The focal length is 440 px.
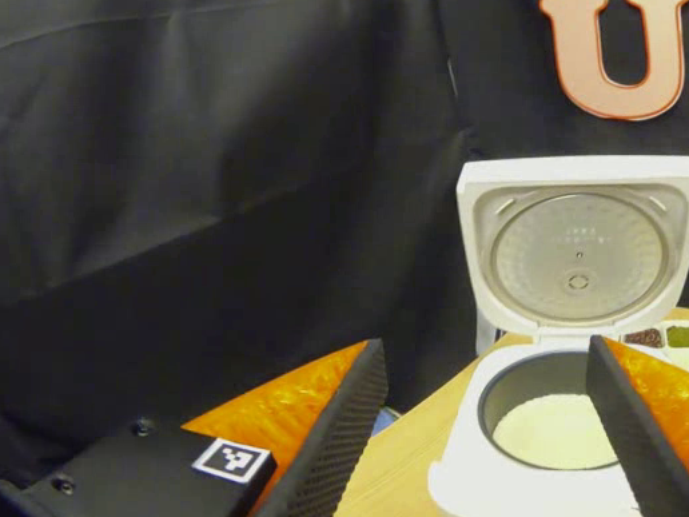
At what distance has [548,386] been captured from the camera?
47.5 cm

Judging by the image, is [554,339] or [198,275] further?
[198,275]

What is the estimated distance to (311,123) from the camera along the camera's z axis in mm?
792

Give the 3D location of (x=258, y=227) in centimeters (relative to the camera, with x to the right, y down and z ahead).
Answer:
(-16.2, -5.8, 78.9)

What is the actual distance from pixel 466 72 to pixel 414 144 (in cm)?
26.6

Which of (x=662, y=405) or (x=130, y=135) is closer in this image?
(x=662, y=405)

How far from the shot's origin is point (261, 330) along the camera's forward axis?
33.25 inches

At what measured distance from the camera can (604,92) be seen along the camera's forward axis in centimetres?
64.8

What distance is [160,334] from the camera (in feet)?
2.379

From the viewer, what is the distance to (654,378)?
9.8 cm

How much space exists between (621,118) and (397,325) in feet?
2.520

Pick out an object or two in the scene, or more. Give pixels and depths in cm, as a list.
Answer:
- rice cooker [560,437]: 44.1 cm

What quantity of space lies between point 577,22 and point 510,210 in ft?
1.953

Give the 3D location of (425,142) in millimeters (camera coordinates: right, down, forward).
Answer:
(190, -317, 977)

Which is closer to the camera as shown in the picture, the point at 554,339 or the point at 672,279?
the point at 672,279

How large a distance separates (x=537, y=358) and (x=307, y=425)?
0.426 meters

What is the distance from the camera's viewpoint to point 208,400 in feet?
2.650

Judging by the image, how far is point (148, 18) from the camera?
54.8 centimetres
